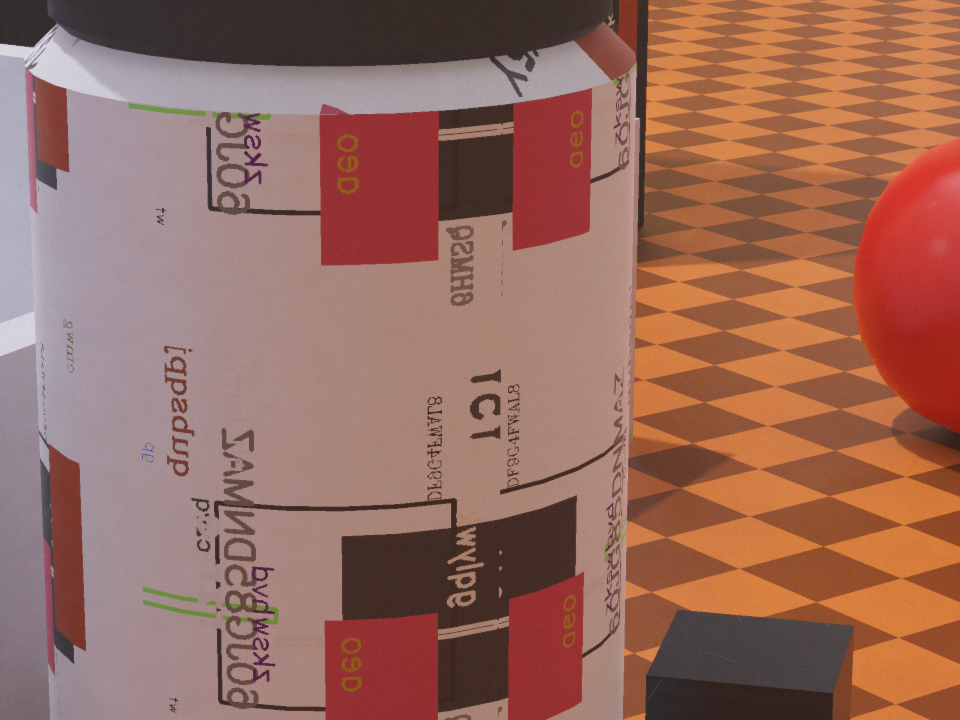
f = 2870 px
(1) Point (10, 523) is less than 40 inches from camera, true?
[a] No
[b] Yes
Solution: b
(2) how far apart point (141, 610) and point (256, 545)
Measure in inches.
Solution: 0.8 inches.
(3) Distance of point (492, 111) from the lens?
[a] 14.6 inches
[b] 25.7 inches
Solution: a
(4) Is point (836, 434) nearer the camera than point (358, 375) is?
[a] Yes
[b] No
Solution: b
(5) What depth would a depth sensor at the camera report for point (891, 205)?
[a] 25.2 inches
[b] 12.2 inches
Solution: a
